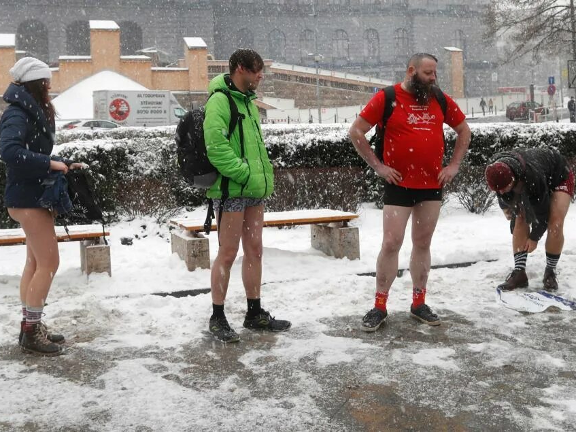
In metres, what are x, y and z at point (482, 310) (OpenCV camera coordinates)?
(1.54, 0.75, 5.52)

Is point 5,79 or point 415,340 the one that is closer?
point 415,340

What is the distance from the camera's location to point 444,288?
617 centimetres

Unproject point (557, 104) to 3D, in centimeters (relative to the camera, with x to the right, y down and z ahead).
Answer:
(2320, -959, 5993)

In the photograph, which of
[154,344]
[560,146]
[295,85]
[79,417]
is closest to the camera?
[79,417]

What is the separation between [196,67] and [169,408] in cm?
3782

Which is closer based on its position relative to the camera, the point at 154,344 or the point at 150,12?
the point at 154,344

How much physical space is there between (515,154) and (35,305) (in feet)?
12.7

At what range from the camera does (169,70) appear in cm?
3976

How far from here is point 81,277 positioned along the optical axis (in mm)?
6547

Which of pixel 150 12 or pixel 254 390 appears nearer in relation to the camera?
pixel 254 390

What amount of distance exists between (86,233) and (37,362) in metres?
2.18

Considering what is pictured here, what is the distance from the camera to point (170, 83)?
39727 millimetres

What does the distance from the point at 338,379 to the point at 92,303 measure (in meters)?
2.41

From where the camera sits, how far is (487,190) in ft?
34.2

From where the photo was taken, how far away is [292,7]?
2653 inches

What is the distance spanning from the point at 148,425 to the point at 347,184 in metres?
6.92

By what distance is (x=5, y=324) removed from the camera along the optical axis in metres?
5.20

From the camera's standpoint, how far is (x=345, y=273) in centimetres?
680

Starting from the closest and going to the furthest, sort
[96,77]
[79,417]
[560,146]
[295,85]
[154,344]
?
1. [79,417]
2. [154,344]
3. [560,146]
4. [96,77]
5. [295,85]

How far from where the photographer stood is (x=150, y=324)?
17.1ft

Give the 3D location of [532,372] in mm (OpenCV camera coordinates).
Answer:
(1454, 929, 4140)

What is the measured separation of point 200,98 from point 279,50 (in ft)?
96.6
